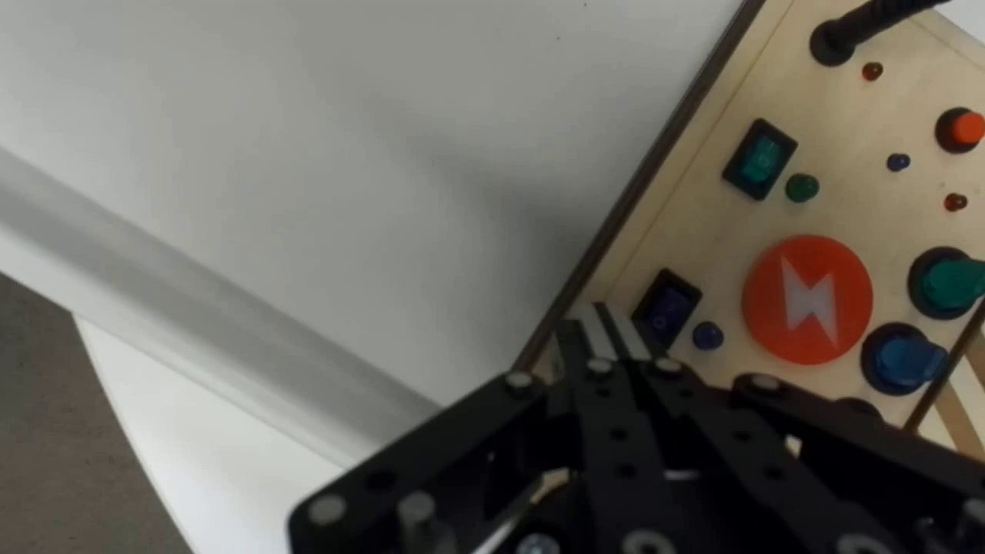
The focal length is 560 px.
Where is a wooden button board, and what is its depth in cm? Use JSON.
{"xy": [877, 219], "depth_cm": 17.3}
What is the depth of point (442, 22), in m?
0.193
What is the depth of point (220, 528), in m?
0.201
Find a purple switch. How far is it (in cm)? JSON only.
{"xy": [666, 309], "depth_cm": 17.0}
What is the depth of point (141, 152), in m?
0.190
